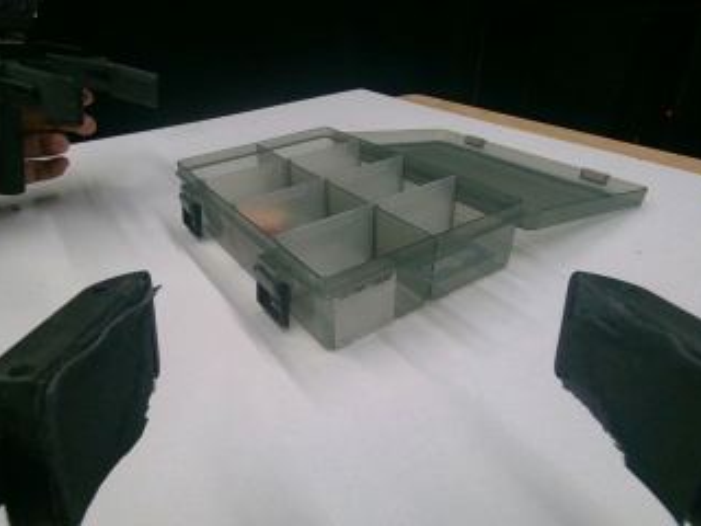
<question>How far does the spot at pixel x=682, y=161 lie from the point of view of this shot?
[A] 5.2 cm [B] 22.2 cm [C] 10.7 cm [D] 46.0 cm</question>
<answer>[D]</answer>
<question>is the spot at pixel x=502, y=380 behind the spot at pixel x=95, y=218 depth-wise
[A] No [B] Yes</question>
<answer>[A]</answer>
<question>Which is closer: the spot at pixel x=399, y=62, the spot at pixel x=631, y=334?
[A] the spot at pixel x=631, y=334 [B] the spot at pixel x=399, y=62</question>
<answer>[A]</answer>
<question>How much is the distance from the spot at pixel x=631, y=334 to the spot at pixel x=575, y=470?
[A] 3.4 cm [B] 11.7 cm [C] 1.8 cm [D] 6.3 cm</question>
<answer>[B]</answer>
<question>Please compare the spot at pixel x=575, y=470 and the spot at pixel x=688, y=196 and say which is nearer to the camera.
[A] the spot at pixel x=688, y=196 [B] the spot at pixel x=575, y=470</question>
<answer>[B]</answer>
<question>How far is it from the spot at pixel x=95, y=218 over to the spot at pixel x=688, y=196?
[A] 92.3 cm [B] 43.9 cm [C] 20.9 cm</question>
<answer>[B]</answer>
